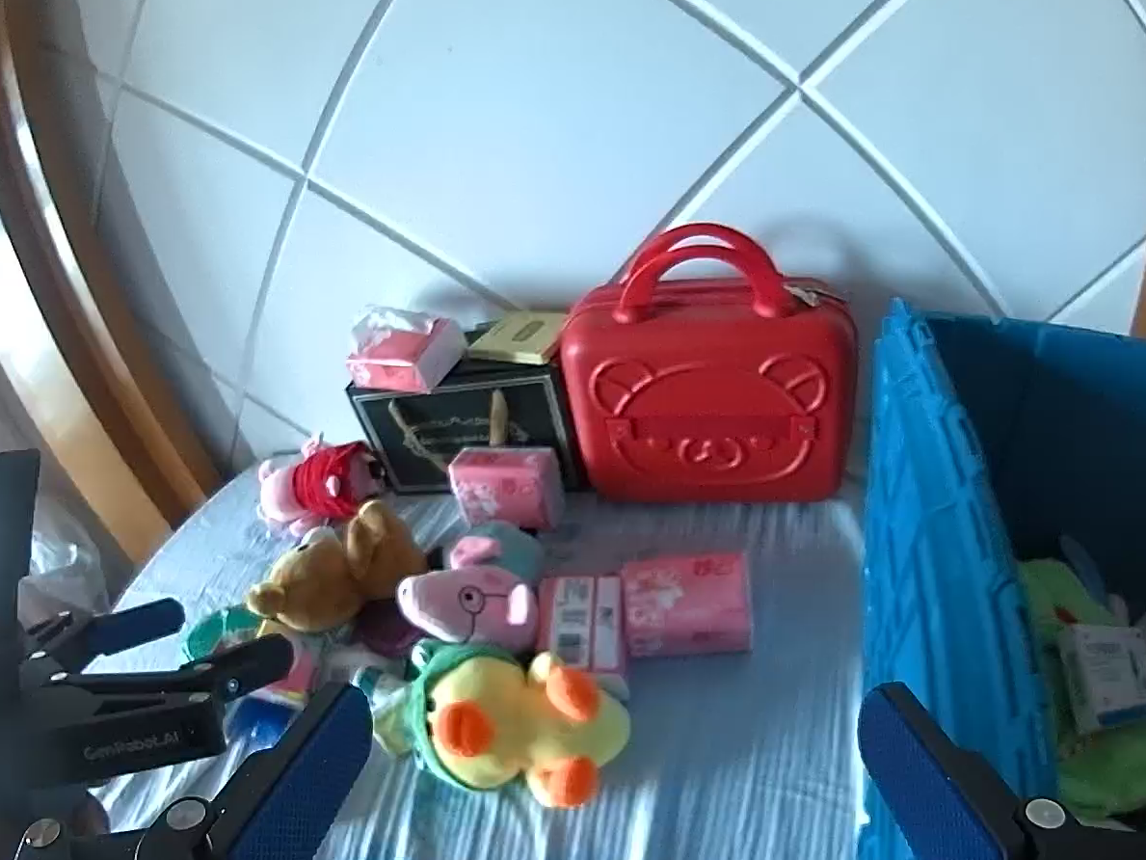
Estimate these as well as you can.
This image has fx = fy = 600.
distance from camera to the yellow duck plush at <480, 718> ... 429 mm
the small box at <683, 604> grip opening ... 114 mm
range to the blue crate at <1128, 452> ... 377 mm
